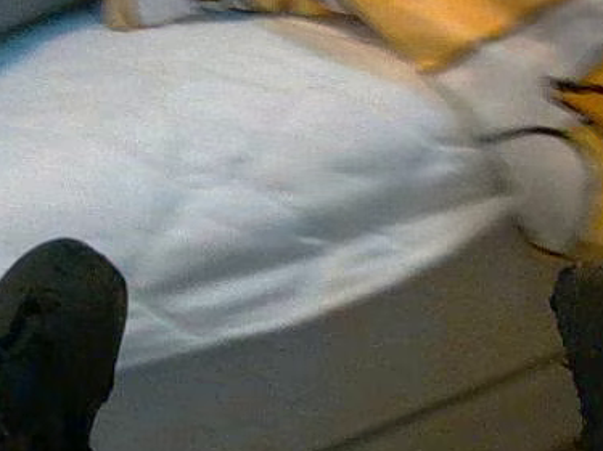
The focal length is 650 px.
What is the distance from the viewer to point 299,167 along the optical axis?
0.480 meters

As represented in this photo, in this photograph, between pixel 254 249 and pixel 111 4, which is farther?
pixel 111 4

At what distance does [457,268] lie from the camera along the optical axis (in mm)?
532

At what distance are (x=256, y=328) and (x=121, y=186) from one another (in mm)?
138

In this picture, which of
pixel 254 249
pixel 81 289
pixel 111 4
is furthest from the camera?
pixel 111 4

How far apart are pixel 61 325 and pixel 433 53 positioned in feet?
1.547

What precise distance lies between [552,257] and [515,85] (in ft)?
0.469

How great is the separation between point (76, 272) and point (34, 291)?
1.1 centimetres

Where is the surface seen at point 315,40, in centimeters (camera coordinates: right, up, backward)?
(1.2, 15.8, -56.3)

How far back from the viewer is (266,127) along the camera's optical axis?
0.491 meters

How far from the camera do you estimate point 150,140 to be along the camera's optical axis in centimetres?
47.4

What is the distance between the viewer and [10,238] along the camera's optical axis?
16.46 inches

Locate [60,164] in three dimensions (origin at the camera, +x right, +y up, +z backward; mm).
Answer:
(-168, 42, -453)

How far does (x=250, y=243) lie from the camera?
0.465 m

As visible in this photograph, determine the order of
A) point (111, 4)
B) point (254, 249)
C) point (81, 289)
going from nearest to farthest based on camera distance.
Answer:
1. point (81, 289)
2. point (254, 249)
3. point (111, 4)

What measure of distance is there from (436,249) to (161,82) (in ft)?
0.836

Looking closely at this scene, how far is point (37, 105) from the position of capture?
499 mm

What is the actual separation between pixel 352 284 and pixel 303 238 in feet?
0.172

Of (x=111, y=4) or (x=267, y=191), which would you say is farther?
(x=111, y=4)

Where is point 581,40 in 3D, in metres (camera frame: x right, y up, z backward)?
(0.200, 0.132, -0.469)

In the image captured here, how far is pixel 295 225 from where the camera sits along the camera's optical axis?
47.7cm

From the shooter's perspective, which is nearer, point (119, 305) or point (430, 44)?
point (119, 305)

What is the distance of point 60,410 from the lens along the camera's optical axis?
0.074 metres
